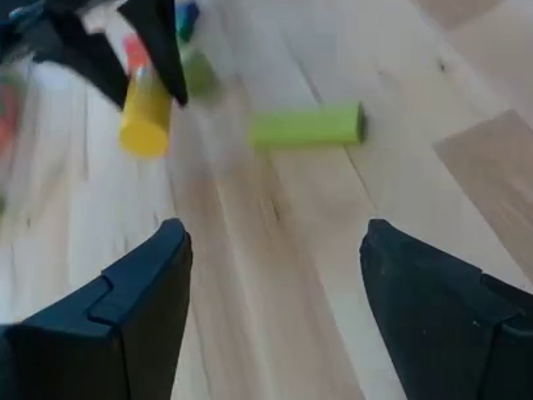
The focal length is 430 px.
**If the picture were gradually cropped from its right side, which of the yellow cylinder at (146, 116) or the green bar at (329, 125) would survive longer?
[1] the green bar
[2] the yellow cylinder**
[2] the yellow cylinder

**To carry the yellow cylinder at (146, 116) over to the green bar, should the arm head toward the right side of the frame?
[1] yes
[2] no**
[1] yes

